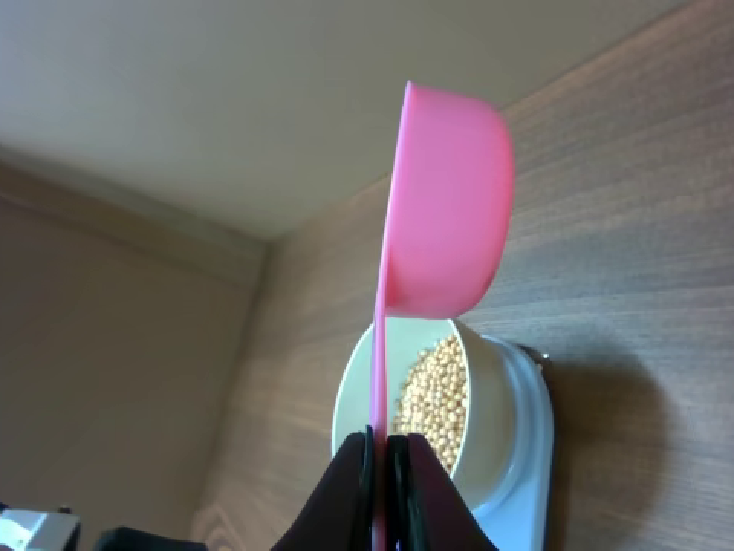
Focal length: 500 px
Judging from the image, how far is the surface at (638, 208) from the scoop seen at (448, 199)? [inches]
Approx. 11.6 in.
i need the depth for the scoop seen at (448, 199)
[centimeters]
Approx. 11.7 cm.
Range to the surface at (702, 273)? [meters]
Approx. 0.297 m.
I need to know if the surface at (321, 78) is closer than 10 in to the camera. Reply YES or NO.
NO.
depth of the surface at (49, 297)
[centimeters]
Approx. 94.2 cm.
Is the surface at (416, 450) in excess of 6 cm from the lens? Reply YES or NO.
YES.
